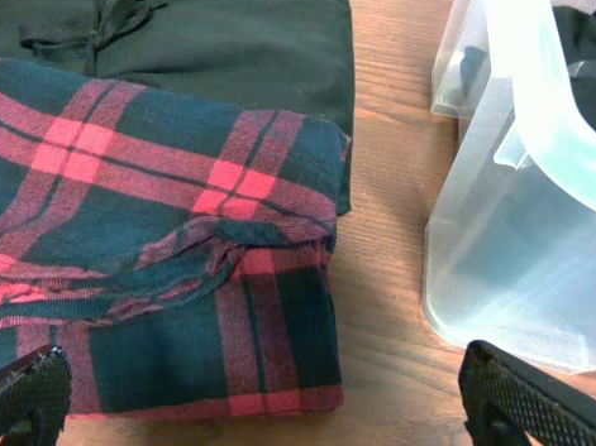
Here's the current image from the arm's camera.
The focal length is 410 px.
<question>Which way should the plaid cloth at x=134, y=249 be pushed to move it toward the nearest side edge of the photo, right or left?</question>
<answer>Left</answer>
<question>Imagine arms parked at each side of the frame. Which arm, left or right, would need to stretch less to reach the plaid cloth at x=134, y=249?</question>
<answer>Left</answer>
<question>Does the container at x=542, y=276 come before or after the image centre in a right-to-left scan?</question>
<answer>Before</answer>
